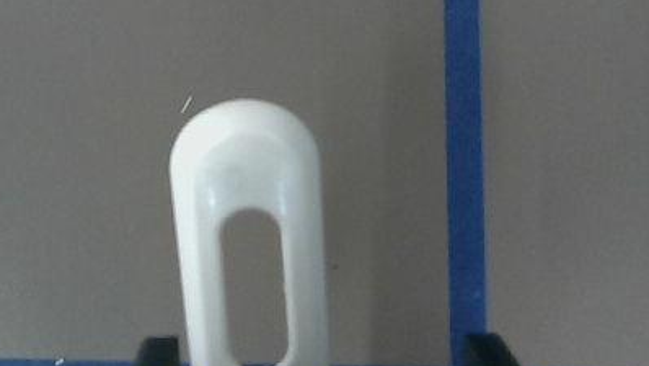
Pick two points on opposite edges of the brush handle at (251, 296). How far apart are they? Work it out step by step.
Actual size ≈ 3.6 cm
Edge pixels: (185, 300), (324, 293)
Size in pixels = √((324 - 185)² + (300 - 293)²) = 139 px
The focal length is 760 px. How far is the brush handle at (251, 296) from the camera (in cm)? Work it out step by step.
Distance from the camera = focal length · actual size / size in pixels = 760 · 3.6 / 139 = 19.7 cm
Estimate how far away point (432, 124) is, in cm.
20.6
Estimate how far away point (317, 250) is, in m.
0.199
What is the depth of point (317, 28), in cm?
21.0
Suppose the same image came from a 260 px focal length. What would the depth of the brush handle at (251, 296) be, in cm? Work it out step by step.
Distance from the camera = focal length · actual size / size in pixels = 260 · 3.6 / 139 = 6.7 cm
